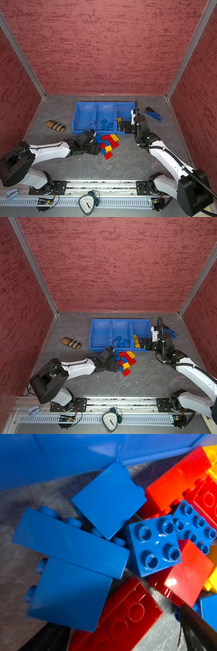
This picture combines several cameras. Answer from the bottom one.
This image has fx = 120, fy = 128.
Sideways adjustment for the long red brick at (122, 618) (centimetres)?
left: 0.2
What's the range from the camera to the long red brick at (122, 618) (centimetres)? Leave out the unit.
8.8
